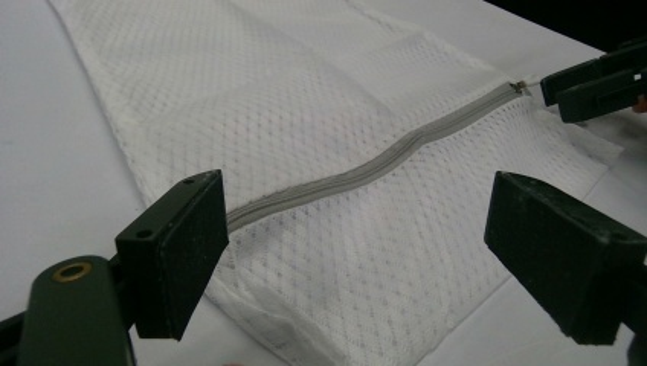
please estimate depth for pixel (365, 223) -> 17 cm.
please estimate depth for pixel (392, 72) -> 29 cm.
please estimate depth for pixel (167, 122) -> 20 cm.
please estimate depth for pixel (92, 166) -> 18 cm.
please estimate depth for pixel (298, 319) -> 13 cm.
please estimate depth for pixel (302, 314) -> 14 cm.
